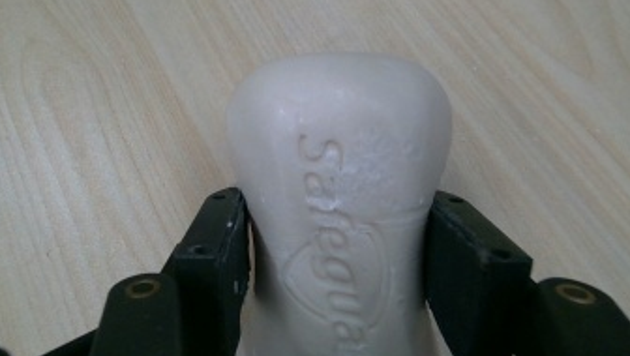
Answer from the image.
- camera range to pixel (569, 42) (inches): 6
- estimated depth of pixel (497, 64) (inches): 6
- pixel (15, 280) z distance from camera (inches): 5
